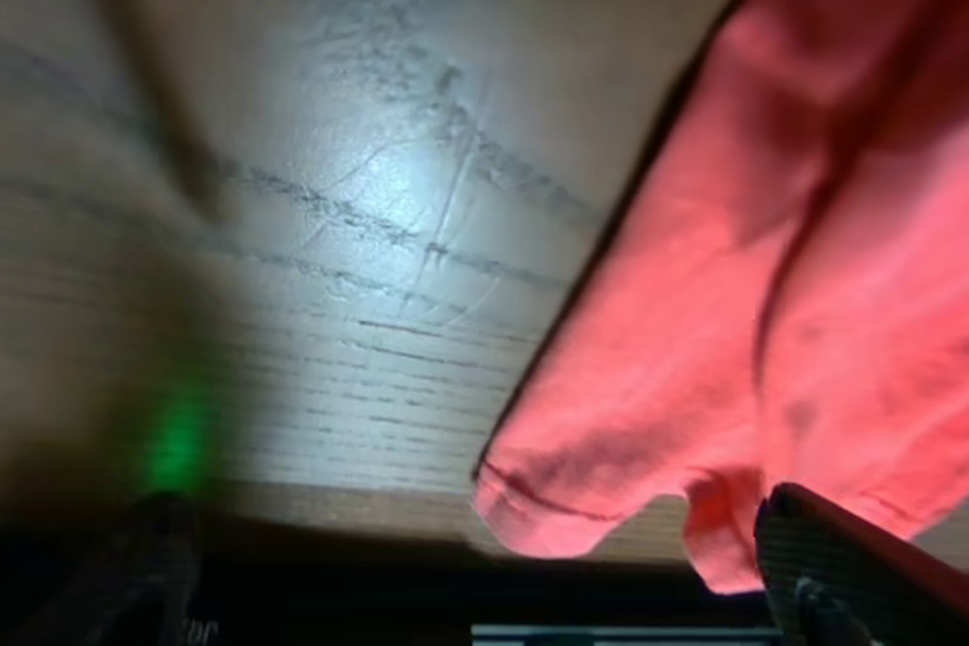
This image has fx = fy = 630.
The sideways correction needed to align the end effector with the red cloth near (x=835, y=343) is 8.2 cm right.
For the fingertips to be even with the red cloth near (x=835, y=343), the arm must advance 5.4 cm.
